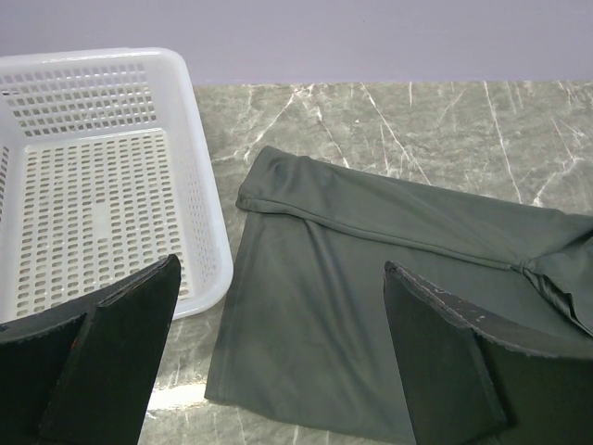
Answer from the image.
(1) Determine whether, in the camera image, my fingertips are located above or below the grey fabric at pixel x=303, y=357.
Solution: In the camera image, the fingertips are above the grey fabric at pixel x=303, y=357.
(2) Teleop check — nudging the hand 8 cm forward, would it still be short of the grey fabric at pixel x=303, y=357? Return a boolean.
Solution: False
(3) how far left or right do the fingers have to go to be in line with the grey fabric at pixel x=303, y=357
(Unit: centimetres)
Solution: Roughly 1.4 cm right.
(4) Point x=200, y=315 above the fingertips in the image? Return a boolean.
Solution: False.
